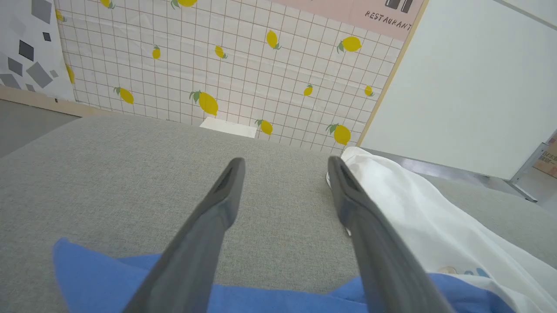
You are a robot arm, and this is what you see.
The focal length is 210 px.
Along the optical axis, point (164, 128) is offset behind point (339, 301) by 21.0 centimetres.
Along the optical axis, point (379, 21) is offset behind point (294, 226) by 48.6 centimetres.
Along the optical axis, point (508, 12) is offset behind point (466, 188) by 39.2 centimetres.
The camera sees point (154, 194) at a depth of 24.5 centimetres.
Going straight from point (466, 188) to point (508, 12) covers 96.5 centimetres.
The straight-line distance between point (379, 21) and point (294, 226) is 79.8 centimetres.
